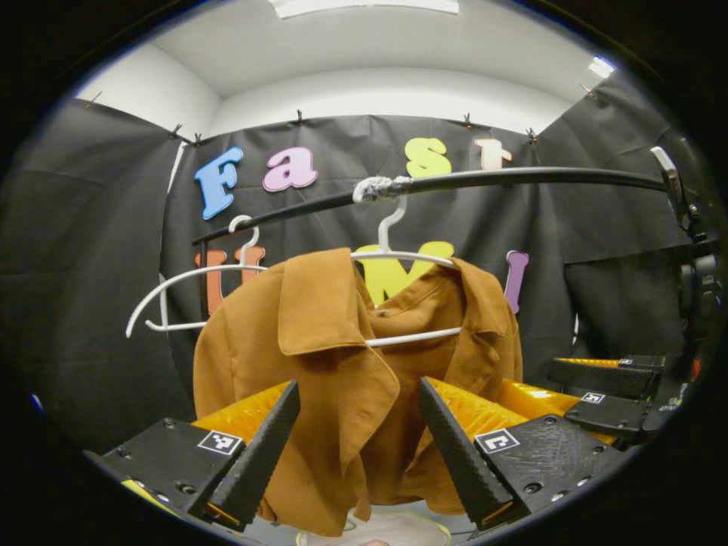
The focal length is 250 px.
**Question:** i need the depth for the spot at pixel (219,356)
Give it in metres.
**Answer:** Its depth is about 0.159 metres.

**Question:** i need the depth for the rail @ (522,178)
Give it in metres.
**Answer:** Its depth is about 0.153 metres.

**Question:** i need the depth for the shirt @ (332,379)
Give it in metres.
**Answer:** Its depth is about 0.179 metres.

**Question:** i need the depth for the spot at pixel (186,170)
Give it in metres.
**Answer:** Its depth is about 0.762 metres.

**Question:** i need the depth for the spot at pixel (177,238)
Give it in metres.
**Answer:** Its depth is about 0.720 metres.

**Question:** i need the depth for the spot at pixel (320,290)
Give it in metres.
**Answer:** Its depth is about 0.173 metres.

